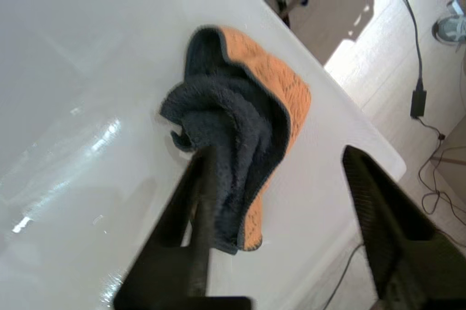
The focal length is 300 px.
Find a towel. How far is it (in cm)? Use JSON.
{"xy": [237, 123], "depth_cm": 19.1}
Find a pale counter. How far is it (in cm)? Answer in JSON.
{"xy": [319, 182], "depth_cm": 26.4}
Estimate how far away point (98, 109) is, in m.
0.217
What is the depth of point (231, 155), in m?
0.198
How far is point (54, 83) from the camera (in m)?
0.208
